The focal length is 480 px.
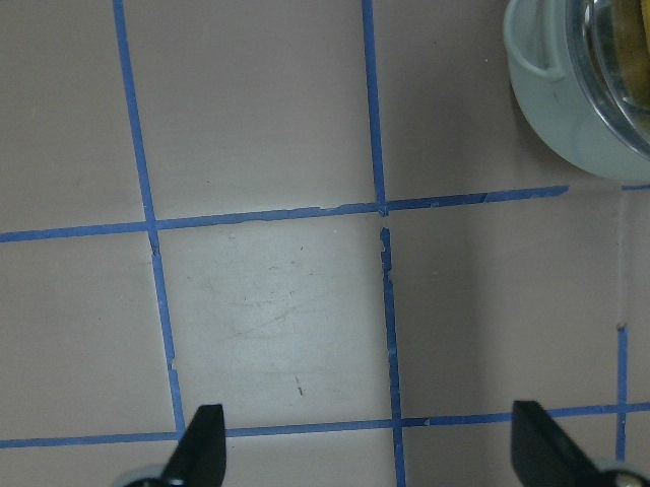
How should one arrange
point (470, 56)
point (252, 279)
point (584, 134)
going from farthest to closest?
point (252, 279) > point (470, 56) > point (584, 134)

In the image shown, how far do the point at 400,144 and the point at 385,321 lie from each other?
0.179m

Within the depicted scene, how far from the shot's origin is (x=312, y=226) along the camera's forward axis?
1.559 ft

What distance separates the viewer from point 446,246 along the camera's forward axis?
476 millimetres

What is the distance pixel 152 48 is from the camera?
44.8cm

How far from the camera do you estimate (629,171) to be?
14.94 inches

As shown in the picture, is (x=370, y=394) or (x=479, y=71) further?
(x=370, y=394)

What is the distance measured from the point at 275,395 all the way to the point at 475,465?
0.758 feet

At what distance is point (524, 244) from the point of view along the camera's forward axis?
1.551 ft

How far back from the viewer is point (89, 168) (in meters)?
0.473

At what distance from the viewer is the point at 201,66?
1.476 feet

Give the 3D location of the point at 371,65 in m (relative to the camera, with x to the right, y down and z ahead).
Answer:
(0.035, -0.166, 0.445)

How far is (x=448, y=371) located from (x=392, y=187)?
20.3 centimetres

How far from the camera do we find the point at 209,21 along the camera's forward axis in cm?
44.1

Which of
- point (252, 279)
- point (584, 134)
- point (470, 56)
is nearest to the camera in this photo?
point (584, 134)

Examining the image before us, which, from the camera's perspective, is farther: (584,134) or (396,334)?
(396,334)

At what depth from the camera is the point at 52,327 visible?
1.652 ft

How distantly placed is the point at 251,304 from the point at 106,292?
0.153 meters

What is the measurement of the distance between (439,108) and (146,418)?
448 mm

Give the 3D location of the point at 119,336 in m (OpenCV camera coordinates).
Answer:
(-0.227, 0.100, 0.503)

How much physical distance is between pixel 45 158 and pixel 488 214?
443mm

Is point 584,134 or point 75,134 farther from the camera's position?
point 75,134

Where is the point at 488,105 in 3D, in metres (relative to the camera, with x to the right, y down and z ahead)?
(0.146, -0.130, 0.449)
